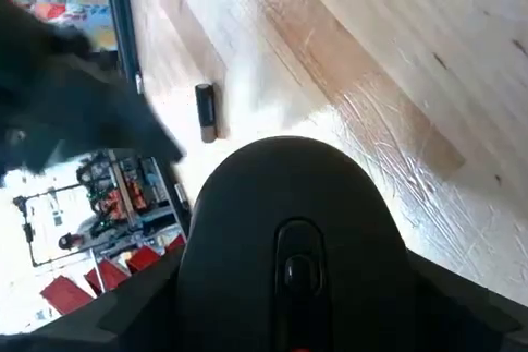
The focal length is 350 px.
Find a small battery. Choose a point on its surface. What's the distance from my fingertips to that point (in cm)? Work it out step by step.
Where the fingertips would meet: pixel (292, 261), depth ~ 11.0 cm
Small battery: pixel (205, 88), depth ~ 26.7 cm
Forward = object depth - fingertip depth = 26.7 - 11.0 = 15.7 cm
Right of the fingertips ~ -5.1 cm
Down from the fingertips ~ -10.3 cm
Total distance = sqrt(forward**2 + right**2 + down**2) = sqrt(15.7**2 + (-5.1)**2 + (-10.3)**2) = 19.5 cm
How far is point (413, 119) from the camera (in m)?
0.104
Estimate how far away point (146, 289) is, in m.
0.074
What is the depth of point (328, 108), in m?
0.140
